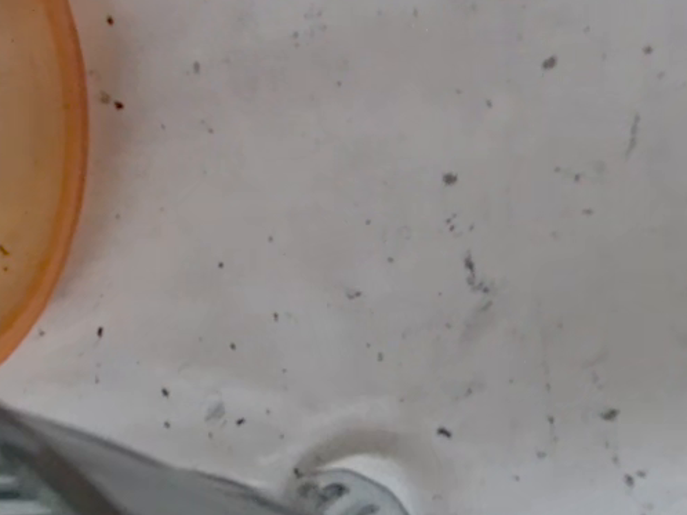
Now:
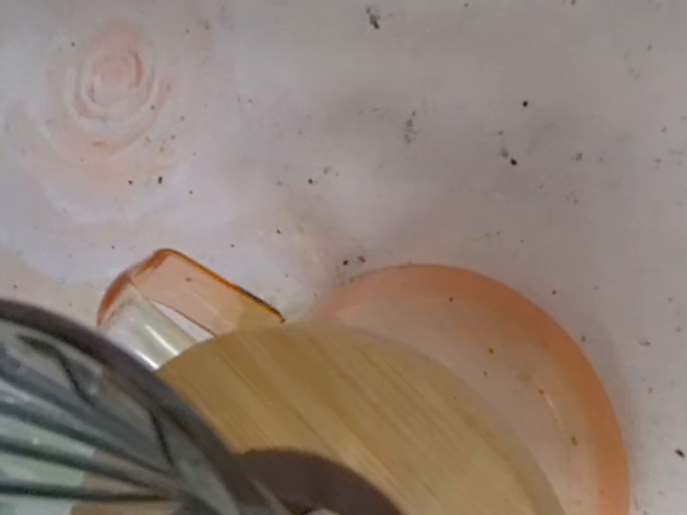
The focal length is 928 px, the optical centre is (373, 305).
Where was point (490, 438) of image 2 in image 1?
moved
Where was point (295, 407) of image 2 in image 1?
moved
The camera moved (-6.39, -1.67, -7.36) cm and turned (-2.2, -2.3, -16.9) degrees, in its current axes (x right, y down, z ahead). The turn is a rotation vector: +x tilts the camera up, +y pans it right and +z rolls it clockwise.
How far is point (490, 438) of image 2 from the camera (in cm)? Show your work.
Match in image 1: it moved, so can't triangulate
Depth by eye ≈ 14.6 cm
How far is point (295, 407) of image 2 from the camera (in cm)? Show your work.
Match in image 1: it moved, so can't triangulate
Depth by eye ≈ 15.5 cm
